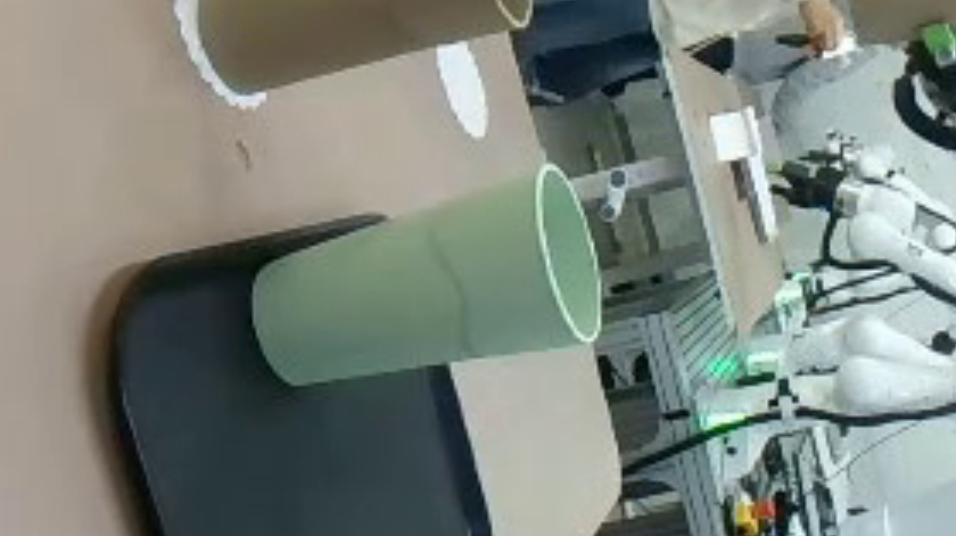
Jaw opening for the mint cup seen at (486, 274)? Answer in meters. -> 0.072
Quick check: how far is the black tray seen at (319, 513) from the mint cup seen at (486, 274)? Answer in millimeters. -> 164
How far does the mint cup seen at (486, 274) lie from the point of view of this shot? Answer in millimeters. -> 550
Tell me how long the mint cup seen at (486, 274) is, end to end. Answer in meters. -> 0.170
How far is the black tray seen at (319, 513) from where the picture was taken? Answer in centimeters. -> 62.8
